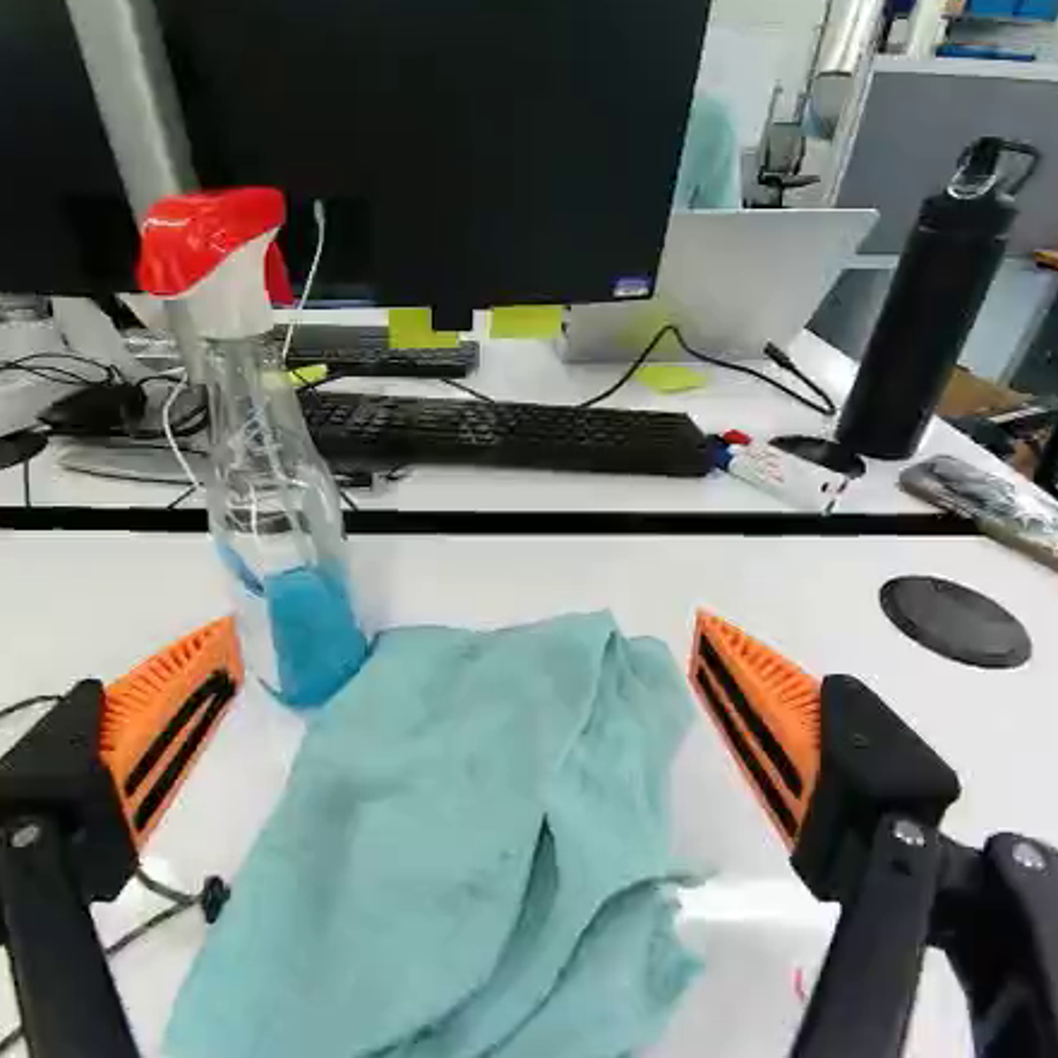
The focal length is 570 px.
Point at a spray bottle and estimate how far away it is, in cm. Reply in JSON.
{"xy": [209, 260], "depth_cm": 21.7}
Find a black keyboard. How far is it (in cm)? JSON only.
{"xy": [358, 428], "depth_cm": 56.5}
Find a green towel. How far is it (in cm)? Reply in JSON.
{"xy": [449, 896], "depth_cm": 22.5}
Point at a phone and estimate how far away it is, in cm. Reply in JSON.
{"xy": [1008, 512], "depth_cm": 48.0}
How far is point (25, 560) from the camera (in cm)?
45.1
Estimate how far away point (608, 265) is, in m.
0.538
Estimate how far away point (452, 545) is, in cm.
47.1
